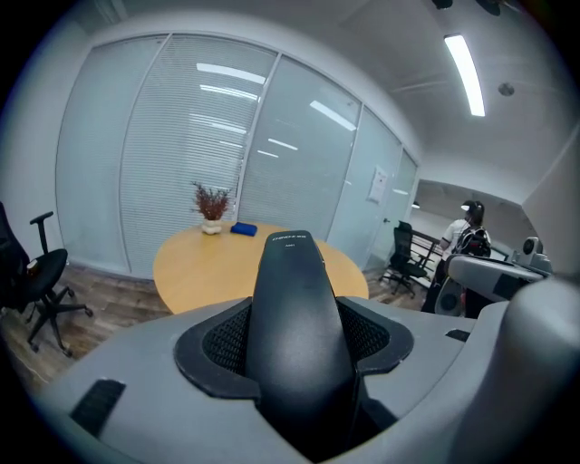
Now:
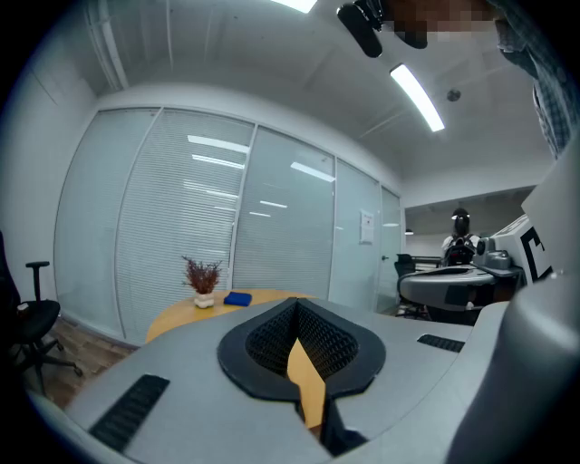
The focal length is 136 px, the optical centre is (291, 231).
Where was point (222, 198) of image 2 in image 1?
[231, 133]
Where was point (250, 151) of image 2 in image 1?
[268, 83]
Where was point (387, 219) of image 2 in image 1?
[399, 185]
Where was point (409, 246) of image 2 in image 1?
[411, 218]
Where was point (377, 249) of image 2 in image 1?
[382, 210]
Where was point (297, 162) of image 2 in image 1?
[319, 102]
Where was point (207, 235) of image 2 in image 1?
[214, 169]
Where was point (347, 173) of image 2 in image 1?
[371, 125]
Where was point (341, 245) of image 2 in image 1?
[348, 197]
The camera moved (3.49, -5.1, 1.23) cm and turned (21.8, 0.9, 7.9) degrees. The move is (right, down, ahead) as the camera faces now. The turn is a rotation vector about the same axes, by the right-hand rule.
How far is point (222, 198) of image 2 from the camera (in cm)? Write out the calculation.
Match in image 1: (231, 133)
Lens distortion: too large to triangulate
Depth ≈ 106.2 cm
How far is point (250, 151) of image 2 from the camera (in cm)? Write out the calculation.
Match in image 1: (268, 83)
Lens distortion: too large to triangulate
Depth ≈ 117.7 cm
